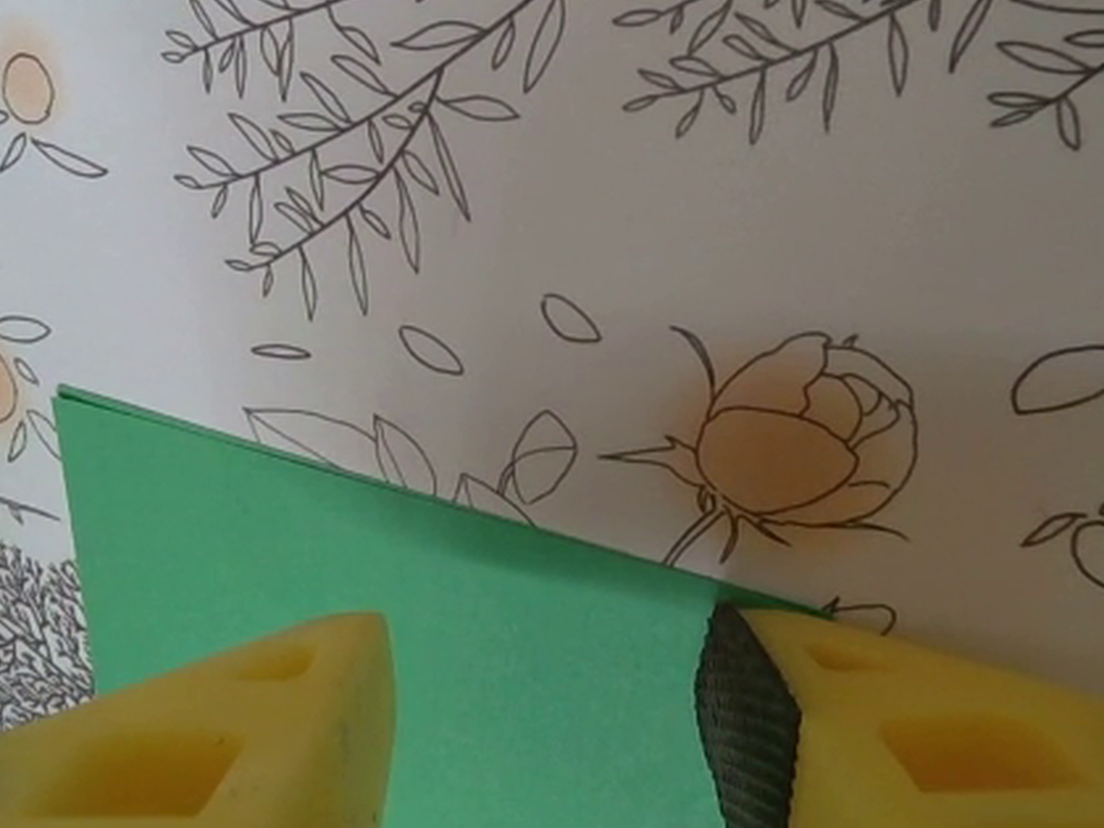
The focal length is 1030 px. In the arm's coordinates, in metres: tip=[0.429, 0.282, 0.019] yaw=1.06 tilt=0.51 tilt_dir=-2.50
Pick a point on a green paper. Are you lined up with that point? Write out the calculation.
Green paper: at (548, 760)
Where the gripper would land: (590, 621)
Error right in the image ≈ -0.005 m
Error up in the image ≈ -0.018 m
Image right, in the arm's axes = (cos(yaw), sin(yaw)) = (cos(1.06), sin(1.06)) = (0.489, 0.872)
Image up, in the arm's axes = (-sin(yaw), cos(yaw)) = (-0.872, 0.489)
Move = error right * image right + error up * image up = -0.005 * (0.489, 0.872) + (-0.018) * (-0.872, 0.489) = (0.013, -0.013) m
Goal = tip + move = (0.429, 0.282) + (0.013, -0.013) = (0.442, 0.269) m
Distance to move = sqrt(0.013^2 + (-0.013)^2) = 0.018 m
Lined up (within 0.02 m)? 0.018 < 0.02, so yes
